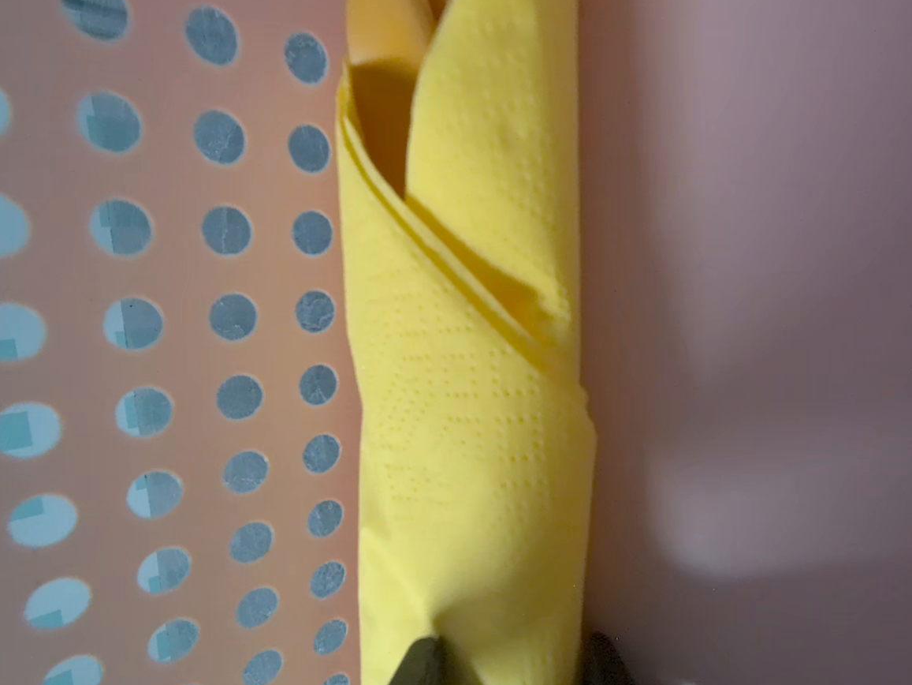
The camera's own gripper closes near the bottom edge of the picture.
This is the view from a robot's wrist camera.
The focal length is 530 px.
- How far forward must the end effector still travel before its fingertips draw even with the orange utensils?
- Approximately 42 mm.
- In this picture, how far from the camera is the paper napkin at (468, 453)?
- 80 mm.
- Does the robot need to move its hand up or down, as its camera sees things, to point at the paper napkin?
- Up, in the camera frame.
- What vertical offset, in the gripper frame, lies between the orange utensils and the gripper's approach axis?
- It's 95 mm up.
